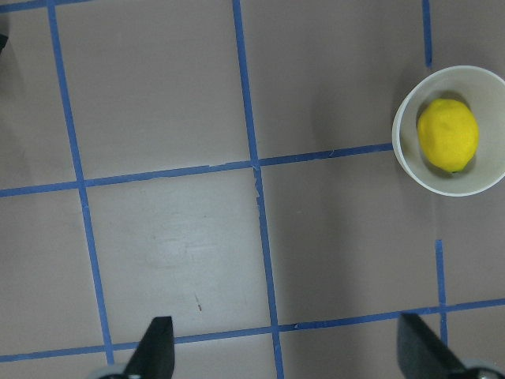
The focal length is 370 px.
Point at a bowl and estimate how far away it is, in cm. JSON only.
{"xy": [474, 86], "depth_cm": 44.7}
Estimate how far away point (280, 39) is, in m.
0.48
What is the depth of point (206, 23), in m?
0.47
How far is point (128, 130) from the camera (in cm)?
49.1
